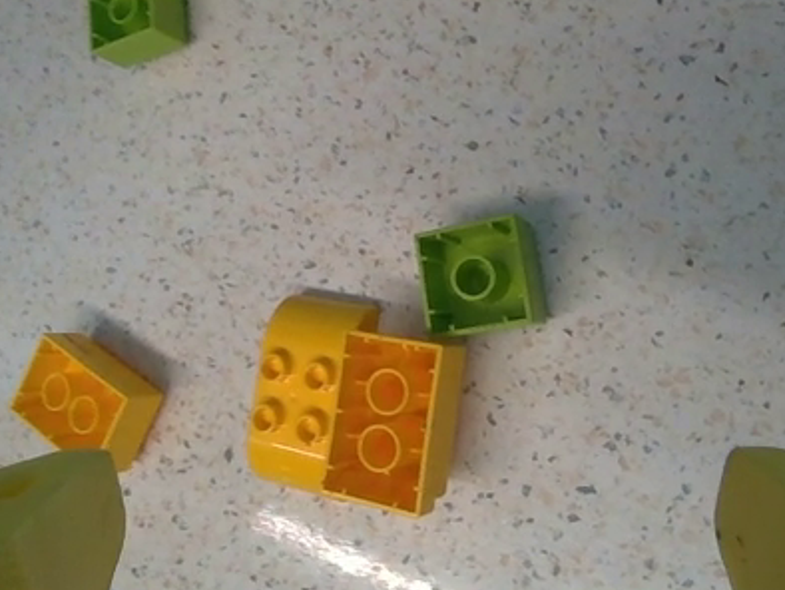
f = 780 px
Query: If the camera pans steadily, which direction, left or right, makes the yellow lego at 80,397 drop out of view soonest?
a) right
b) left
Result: a
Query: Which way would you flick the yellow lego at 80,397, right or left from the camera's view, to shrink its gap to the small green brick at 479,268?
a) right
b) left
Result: a
